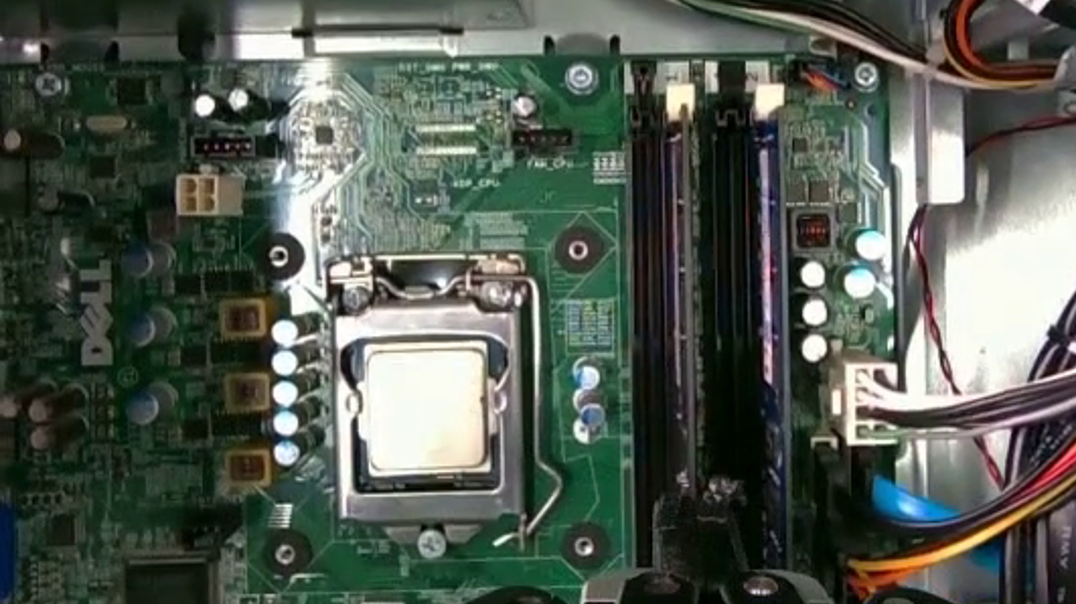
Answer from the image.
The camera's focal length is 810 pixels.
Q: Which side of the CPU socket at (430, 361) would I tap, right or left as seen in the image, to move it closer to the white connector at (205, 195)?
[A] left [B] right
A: B
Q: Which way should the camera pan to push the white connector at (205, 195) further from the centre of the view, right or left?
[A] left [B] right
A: B
